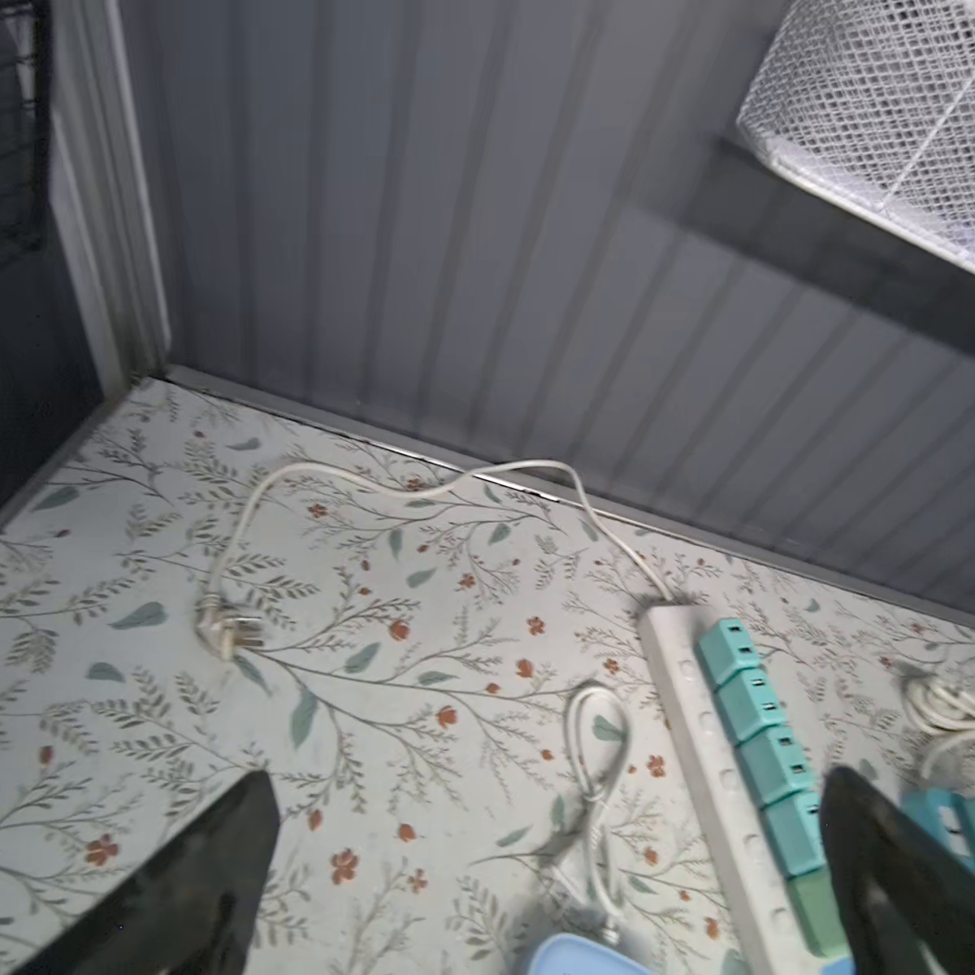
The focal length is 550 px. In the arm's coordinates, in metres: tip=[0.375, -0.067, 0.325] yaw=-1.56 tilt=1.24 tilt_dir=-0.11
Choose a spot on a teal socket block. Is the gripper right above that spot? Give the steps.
Teal socket block: at (777, 769)
Spot straight below the gripper: (351, 970)
Error right in the image ≈ 0.265 m
Error up in the image ≈ 0.103 m
Image right, in the arm's axes = (cos(yaw), sin(yaw)) = (cos(-1.56), sin(-1.56)) = (0.011, -1.000)
Image up, in the arm's axes = (-sin(yaw), cos(yaw)) = (1.000, 0.011)
Move = error right · image right + error up · image up = 0.265 · (0.011, -1.000) + 0.103 · (1.000, 0.011) = (0.106, -0.264) m
New position = tip + move = (0.375, -0.067) + (0.106, -0.264) = (0.481, -0.331) m
Distance to move = √(0.106² + (-0.264)²) = 0.284 m
Lined up (within 0.02 m)? 0.284 ≥ 0.02, so no
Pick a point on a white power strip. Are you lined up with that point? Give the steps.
White power strip: at (771, 939)
Spot straight below the gripper: (351, 970)
Error right in the image ≈ 0.260 m
Error up in the image ≈ 0.016 m
Image right, in the arm's axes = (cos(yaw), sin(yaw)) = (cos(-1.56), sin(-1.56)) = (0.011, -1.000)
Image up, in the arm's axes = (-sin(yaw), cos(yaw)) = (1.000, 0.011)
Move = error right · image right + error up · image up = 0.260 · (0.011, -1.000) + 0.016 · (1.000, 0.011) = (0.019, -0.260) m
New position = tip + move = (0.375, -0.067) + (0.019, -0.260) = (0.394, -0.327) m
Distance to move = √(0.019² + (-0.260)²) = 0.261 m
Lined up (within 0.02 m)? 0.261 ≥ 0.02, so no
